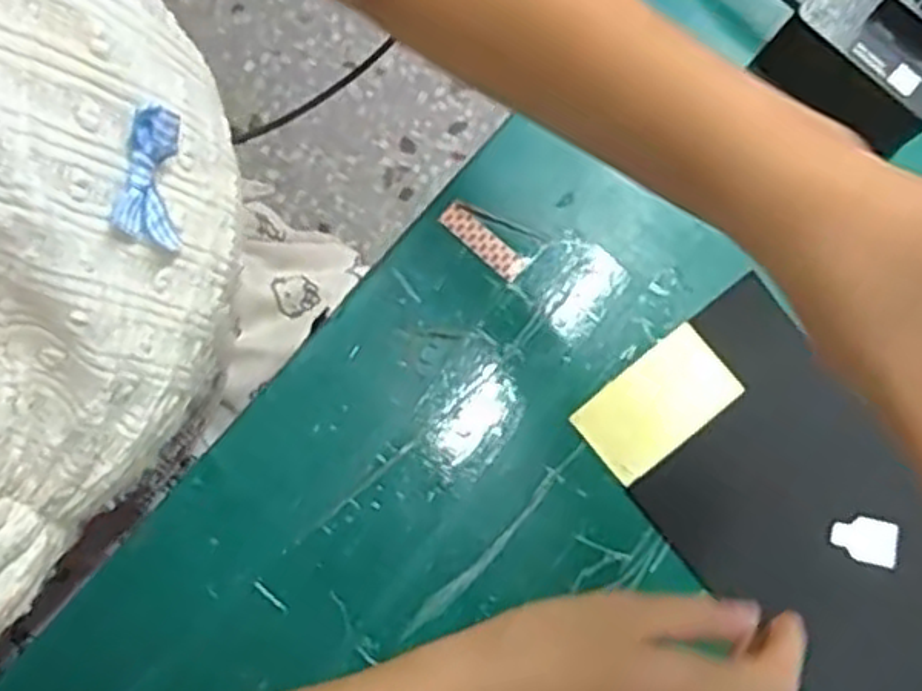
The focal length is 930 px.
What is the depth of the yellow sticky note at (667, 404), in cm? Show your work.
Opposite edges: (597, 456), (717, 355)
Real size ≈ 7.1 cm
Apparent size = √((717 - 597)² + (456 - 355)²) = 157 px
Depth = focal length × real size / apparent size = 930 × 7.1 / 157 = 42.1 cm
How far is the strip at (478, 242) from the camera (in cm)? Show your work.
Opposite edges: (445, 208), (520, 273)
Real size ≈ 4.6 cm
Apparent size = √((520 - 445)² + (273 - 208)²) = 99 px
Depth = focal length × real size / apparent size = 930 × 4.6 / 99 = 43.2 cm
